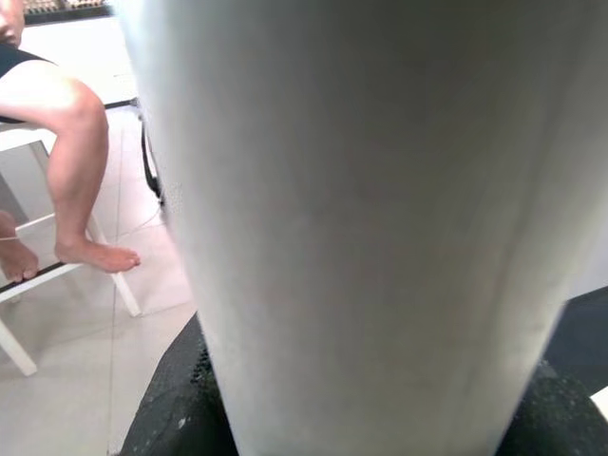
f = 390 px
[request] What's the distance to the leg at (78,171) from the camera position (centimetres)?
[reply] 82.7 centimeters.
[request] Compute the depth of the spot at pixel (105,257) in camera coordinates. In centimetres, please.
[reply] 94.5 centimeters.
[request] quick q: the spot at pixel (296,18) farther from cam than the spot at pixel (188,365)? (yes/no)
[reply] No.
[request] Does the spot at pixel (71,121) appear closer to the camera than the spot at pixel (294,323) in this picture? (yes/no)
[reply] No.
[request] Check which of the spot at pixel (449,413) and the spot at pixel (89,93) is farther from the camera.
[reply] The spot at pixel (89,93).
[request] How far is it from the leg at (78,171) over to the spot at pixel (296,18) (centimetres)?
[reply] 93.5 centimeters.
